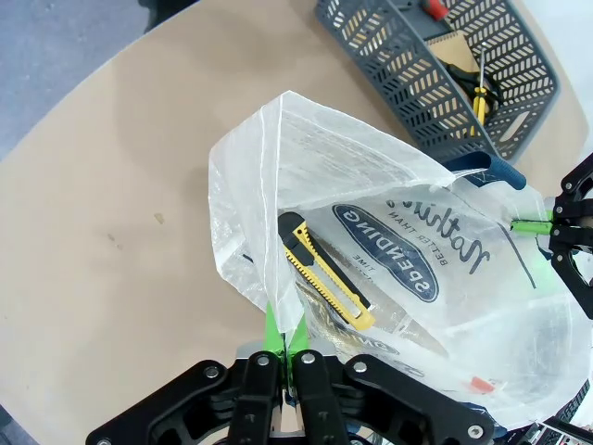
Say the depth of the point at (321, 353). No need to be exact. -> 4 in
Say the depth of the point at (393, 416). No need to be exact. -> 3 in
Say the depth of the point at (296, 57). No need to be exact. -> 15 in
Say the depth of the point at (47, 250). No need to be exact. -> 12 in
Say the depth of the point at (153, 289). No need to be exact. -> 14 in
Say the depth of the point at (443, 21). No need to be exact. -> 17 in
